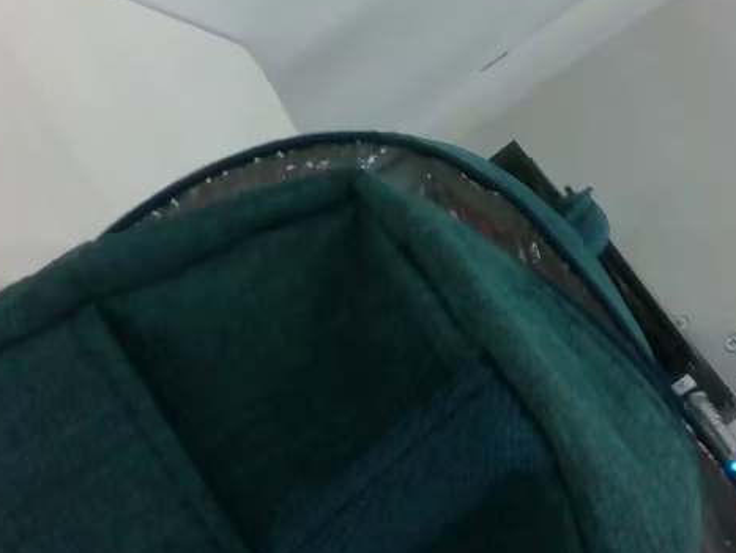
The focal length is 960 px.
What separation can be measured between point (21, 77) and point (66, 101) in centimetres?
2.9

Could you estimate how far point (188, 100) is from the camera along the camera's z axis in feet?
2.040

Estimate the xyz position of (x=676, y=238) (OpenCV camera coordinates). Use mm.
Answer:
(482, -59, 1504)

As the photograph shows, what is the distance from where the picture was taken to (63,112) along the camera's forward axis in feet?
1.538

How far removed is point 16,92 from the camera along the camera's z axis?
440 millimetres

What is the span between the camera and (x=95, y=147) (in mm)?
478

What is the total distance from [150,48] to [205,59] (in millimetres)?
87

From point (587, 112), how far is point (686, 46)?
17.2 cm

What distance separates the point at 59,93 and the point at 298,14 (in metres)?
0.338

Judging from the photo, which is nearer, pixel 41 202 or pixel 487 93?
pixel 41 202

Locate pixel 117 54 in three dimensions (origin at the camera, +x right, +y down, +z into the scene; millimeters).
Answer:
(-146, -130, 563)

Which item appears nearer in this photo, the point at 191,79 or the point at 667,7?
the point at 191,79

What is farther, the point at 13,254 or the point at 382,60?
the point at 382,60

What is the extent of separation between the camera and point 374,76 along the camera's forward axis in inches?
40.39

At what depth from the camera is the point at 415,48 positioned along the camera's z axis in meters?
1.011

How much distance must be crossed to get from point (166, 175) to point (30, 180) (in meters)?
0.125

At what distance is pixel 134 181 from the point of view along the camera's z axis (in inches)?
19.45

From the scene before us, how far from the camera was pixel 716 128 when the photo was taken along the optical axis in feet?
4.808

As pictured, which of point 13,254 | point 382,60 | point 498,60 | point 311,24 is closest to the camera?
point 13,254

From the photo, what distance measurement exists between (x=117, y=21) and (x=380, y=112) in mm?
607

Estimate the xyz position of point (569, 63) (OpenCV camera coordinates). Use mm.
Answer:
(312, -330, 1486)

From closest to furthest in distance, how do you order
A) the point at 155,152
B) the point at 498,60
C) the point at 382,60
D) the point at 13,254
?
the point at 13,254
the point at 155,152
the point at 382,60
the point at 498,60

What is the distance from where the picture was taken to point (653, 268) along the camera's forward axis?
1519 mm
